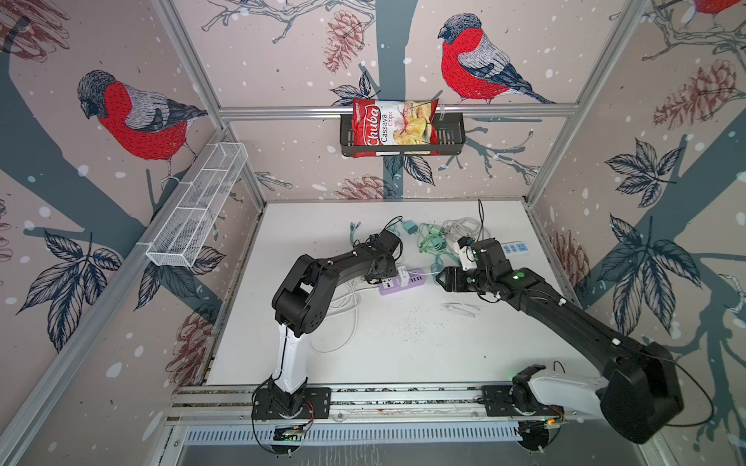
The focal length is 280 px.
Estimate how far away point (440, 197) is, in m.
1.276
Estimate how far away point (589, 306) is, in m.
0.938
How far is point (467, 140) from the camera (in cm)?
108.9
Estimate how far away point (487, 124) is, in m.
1.037
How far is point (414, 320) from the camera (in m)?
0.895
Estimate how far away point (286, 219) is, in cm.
120.5
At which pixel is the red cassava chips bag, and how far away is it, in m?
(380, 127), 0.908 m
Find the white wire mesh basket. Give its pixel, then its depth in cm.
(178, 237), 72.2 cm
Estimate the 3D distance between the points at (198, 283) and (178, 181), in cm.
31.2
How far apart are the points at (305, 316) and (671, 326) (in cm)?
84.1
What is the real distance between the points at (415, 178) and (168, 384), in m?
1.055
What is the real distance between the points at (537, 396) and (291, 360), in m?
0.540
